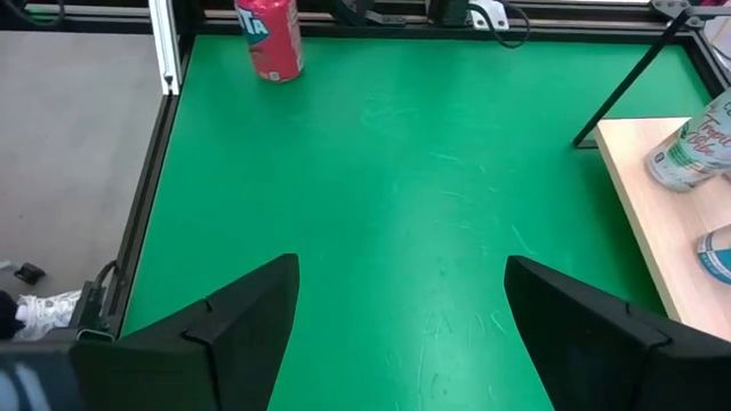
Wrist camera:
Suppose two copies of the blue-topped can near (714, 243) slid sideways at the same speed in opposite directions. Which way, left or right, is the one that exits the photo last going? Left.
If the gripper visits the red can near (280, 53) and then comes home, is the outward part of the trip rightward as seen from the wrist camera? No.
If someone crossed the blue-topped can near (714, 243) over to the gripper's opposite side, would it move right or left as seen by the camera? Left.
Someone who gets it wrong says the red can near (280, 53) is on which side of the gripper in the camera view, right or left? Right.
